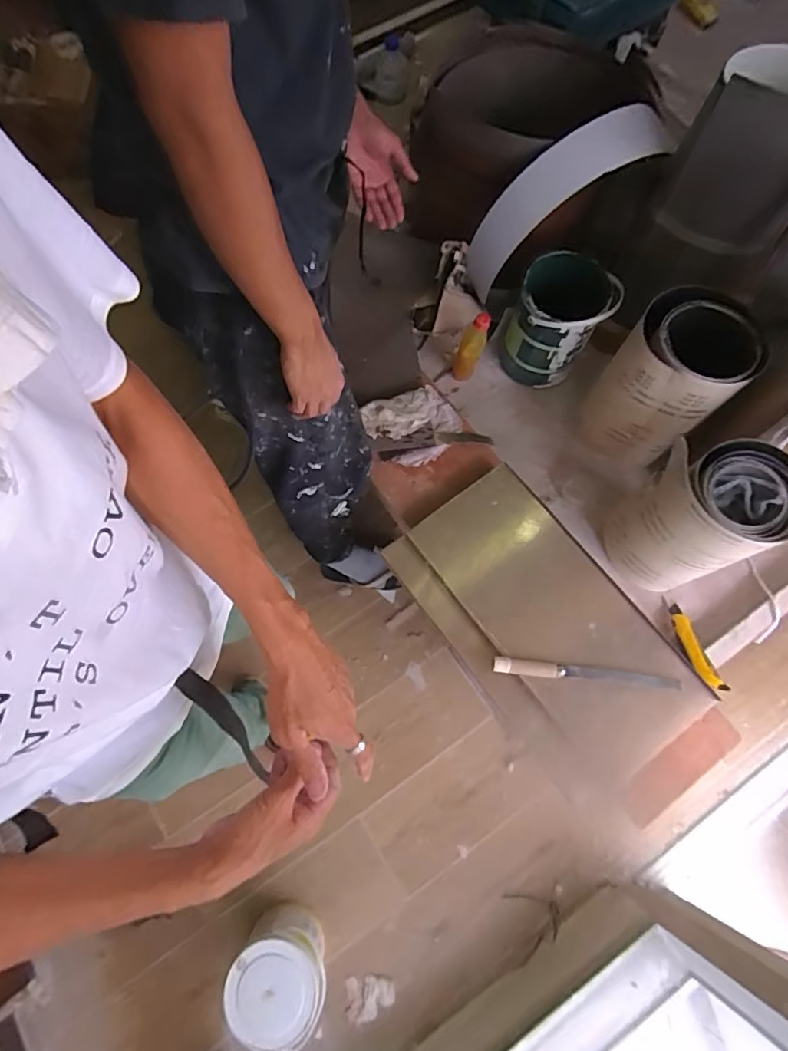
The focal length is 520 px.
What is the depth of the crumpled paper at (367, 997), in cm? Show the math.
Endpoints: (368, 974), (368, 1024)
Real size ≈ 10.5 cm
Size in the image = 1024 - 974 = 50 px
Distance = focal length · real size / size in the image = 520 · 10.5 / 50 = 109.2 cm
